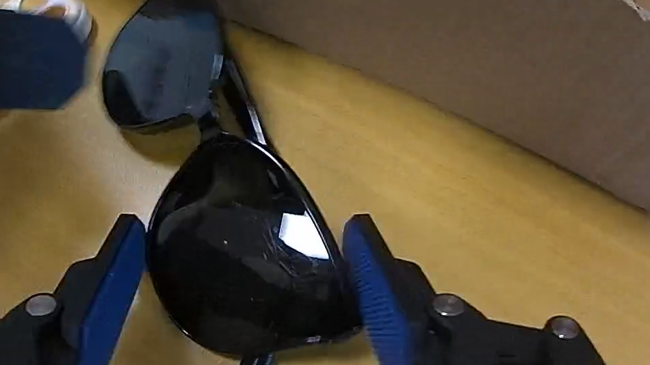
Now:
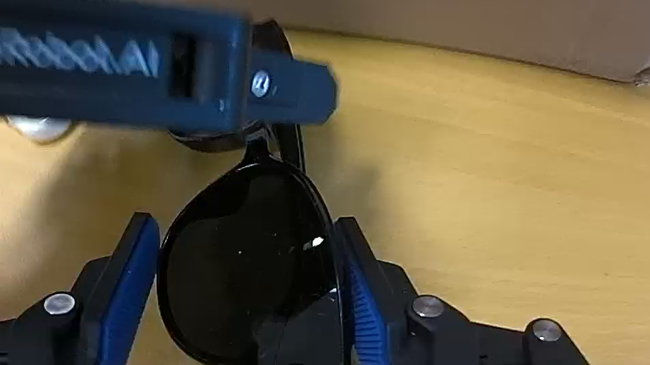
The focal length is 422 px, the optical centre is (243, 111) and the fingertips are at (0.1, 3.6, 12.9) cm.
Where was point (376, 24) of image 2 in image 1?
[382, 66]
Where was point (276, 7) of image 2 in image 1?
[268, 14]
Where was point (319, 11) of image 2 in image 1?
[320, 33]
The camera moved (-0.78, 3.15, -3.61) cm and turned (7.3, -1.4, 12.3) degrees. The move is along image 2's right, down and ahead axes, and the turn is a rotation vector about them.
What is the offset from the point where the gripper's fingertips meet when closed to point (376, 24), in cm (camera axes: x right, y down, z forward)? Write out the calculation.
Match in image 1: (382, 66)
Lens distortion: small
Without the rotation = (382, 66) rotated by (-7.3, 1.4, -12.3) degrees = (385, 90)
Parallax in y = 90 - 24 = 66 px
Pixels from centre = 90 - 111 = -21 px
Depth = (focal length * move down - pixels from centre * move ahead) / parallax = (422 * 3.15 - (-21) * (-3.61)) / 66 = (1329.3 - 75.81) / 66 = 1253.49 / 66 = 19.0 cm
Right of the camera: about 6.3 cm
Down from the camera: about -4.1 cm
From the fingertips = (right, down, depth) - fingertips = (6.3, -4.1, 19.0) - (0.1, 3.6, 12.9) = (6.2, -7.7, 6.1) cm
Would closing now pinch that exact spot? no
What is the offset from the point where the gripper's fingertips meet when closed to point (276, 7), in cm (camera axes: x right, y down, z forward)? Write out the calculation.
Match in image 1: (268, 14)
Lens distortion: small
Without the rotation = (268, 14) rotated by (-7.3, 1.4, -12.3) degrees = (263, 65)
Parallax in y = 65 - 7 = 58 px
Pixels from centre = 65 - 111 = -46 px
Depth = (focal length * move down - pixels from centre * move ahead) / parallax = (422 * 3.15 - (-46) * (-3.61)) / 58 = (1329.3 - 166.06) / 58 = 1163.24 / 58 = 20.1 cm
Right of the camera: about 1.6 cm
Down from the camera: about -5.1 cm
From the fingertips = (right, down, depth) - fingertips = (1.6, -5.1, 20.1) - (0.1, 3.6, 12.9) = (1.5, -8.7, 7.2) cm
Would closing now pinch that exact spot? no
